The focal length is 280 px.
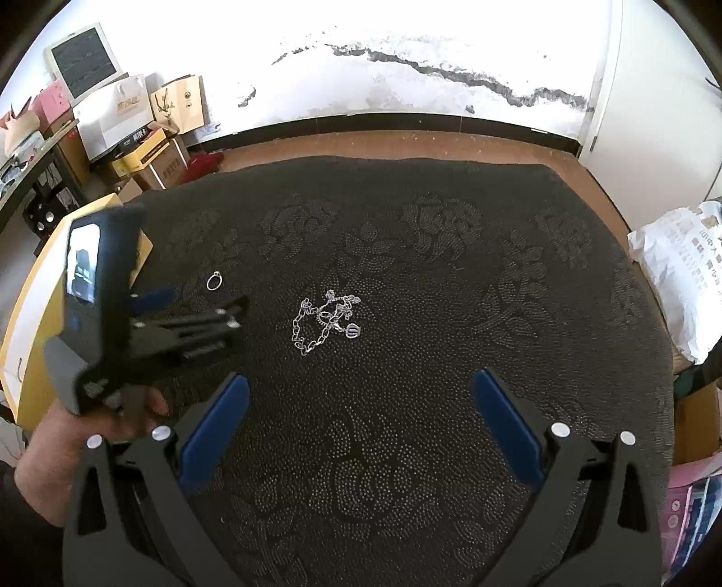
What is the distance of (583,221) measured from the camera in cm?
28.0

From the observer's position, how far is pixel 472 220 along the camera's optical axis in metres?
0.284

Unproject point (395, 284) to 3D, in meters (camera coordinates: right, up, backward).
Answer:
(0.029, 0.010, -0.245)

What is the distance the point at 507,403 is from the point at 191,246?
1.191ft

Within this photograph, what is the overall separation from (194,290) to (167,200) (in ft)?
0.873

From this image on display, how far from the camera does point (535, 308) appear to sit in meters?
0.220

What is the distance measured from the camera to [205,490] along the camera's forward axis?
0.155m

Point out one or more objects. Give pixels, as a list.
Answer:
- silver chain (325, 320)

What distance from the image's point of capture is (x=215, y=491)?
15.5 centimetres

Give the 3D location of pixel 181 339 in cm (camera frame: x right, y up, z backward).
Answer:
(-11.0, -2.7, -14.0)

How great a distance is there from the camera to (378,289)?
244 mm

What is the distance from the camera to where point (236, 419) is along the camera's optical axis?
0.306 ft

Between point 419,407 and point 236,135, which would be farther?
point 236,135

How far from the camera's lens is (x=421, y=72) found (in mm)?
1031

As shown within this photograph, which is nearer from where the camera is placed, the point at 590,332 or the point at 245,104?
the point at 590,332

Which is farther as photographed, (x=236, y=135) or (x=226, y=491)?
(x=236, y=135)

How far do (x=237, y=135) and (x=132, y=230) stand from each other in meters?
1.679

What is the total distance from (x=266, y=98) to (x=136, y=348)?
62.51 inches
